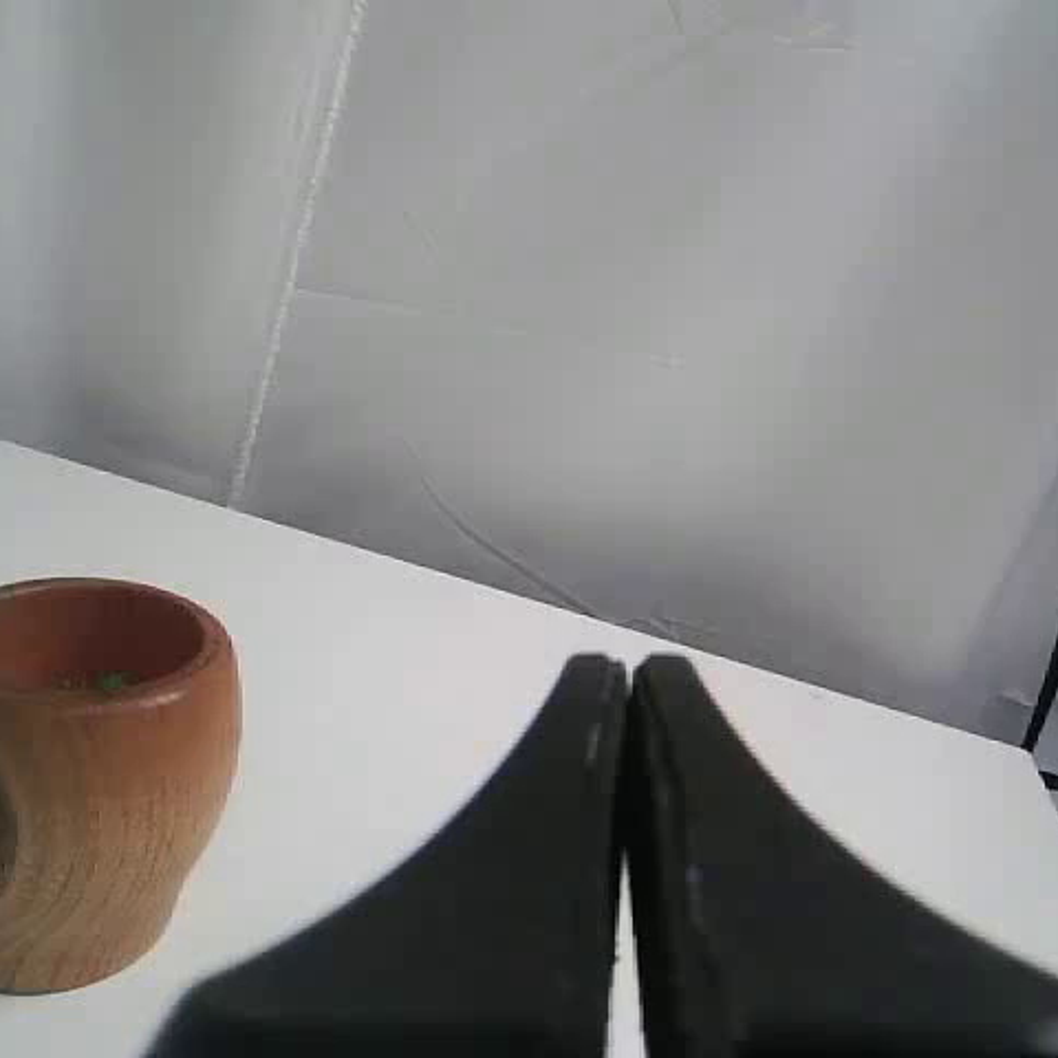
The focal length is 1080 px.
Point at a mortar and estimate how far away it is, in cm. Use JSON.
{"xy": [71, 772], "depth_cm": 31.2}
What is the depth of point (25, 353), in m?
0.812
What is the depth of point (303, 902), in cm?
41.3
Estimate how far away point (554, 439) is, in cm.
80.3
